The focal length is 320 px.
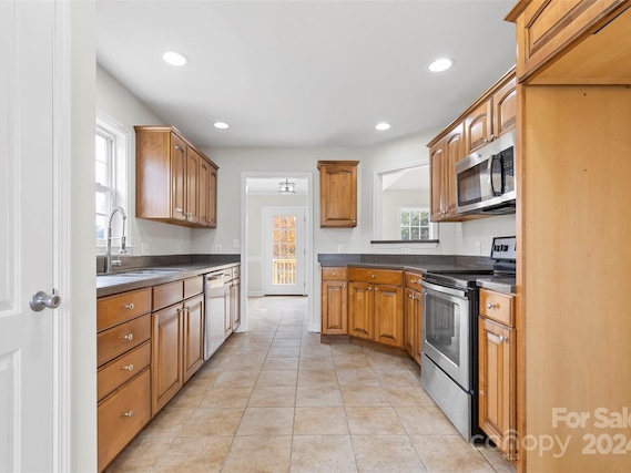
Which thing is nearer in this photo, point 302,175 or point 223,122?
point 223,122

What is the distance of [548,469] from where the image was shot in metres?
1.43

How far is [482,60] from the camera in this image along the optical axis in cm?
233

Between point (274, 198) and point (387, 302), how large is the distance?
14.9 feet

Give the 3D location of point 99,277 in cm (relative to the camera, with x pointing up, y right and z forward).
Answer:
(-26, -137, 202)

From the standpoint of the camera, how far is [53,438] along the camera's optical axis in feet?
3.30

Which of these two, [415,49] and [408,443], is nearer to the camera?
[408,443]

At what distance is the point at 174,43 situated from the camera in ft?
6.86

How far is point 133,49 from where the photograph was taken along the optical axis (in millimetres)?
2145

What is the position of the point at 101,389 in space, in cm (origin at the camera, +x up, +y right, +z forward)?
(-69, -97, 145)

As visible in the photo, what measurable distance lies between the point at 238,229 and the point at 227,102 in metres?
1.80

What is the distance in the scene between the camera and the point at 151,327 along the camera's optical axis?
1.92m

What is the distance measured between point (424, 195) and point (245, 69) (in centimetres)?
525

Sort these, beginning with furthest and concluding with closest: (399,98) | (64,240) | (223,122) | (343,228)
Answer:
(343,228), (223,122), (399,98), (64,240)

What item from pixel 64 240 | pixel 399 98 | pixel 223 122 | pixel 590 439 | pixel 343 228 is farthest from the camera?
pixel 343 228

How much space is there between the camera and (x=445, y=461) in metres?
1.71

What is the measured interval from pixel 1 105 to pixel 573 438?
241 centimetres

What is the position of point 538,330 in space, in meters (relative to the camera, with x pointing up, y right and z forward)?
(-0.42, 1.00, 1.46)

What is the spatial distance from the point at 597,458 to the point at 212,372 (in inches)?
103

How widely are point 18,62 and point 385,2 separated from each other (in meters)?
1.70

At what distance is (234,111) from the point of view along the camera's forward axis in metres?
3.19

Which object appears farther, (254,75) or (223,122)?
(223,122)

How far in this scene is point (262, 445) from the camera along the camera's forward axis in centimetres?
183
